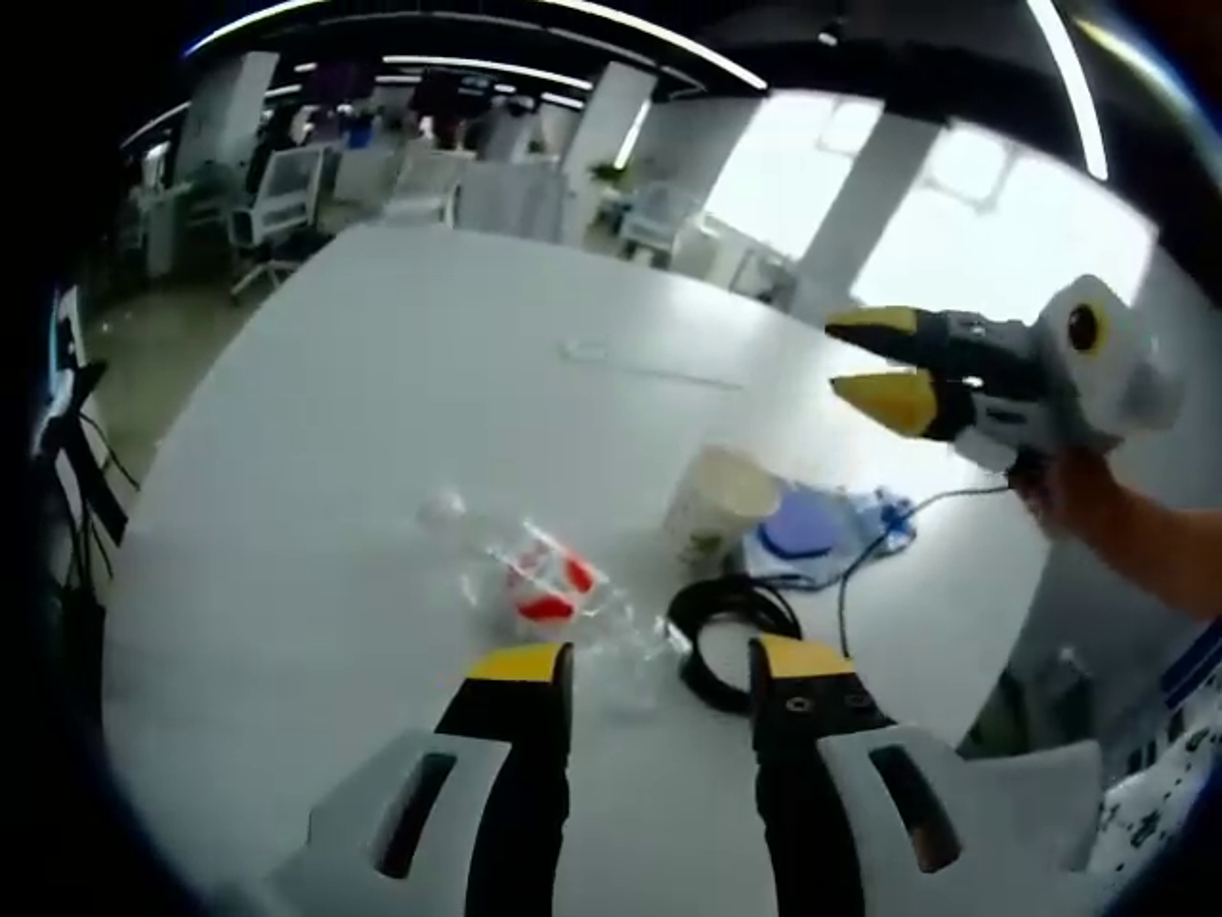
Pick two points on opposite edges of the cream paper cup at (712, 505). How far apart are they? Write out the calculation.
Real size ≈ 8.9 cm
Edge pixels: (671, 547), (755, 464)
Size in the image = √((755 - 671)² + (547 - 464)²) = 118 px
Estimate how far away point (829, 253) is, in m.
2.562
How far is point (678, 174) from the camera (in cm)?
409.6
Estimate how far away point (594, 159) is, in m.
4.027
